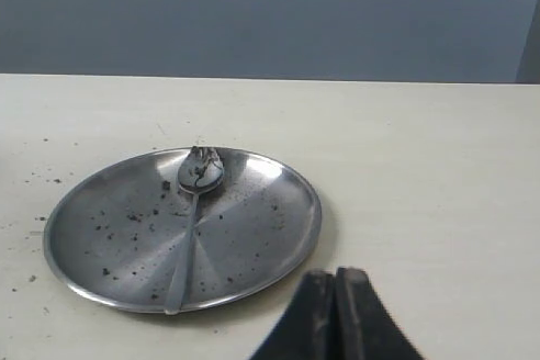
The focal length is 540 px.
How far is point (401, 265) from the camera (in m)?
0.413
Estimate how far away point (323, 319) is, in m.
0.092
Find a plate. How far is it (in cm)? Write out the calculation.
Position in the image: (120, 242)
Edges: (45, 257), (319, 202)
Apparent size = √((319 - 45)² + (257 - 202)²) = 279 px
Real size ≈ 19.9 cm
Distance = focal length × real size / apparent size = 540 × 19.9 / 279 = 38.5 cm
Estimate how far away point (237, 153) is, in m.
0.494
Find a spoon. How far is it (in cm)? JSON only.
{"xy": [191, 215], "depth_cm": 43.1}
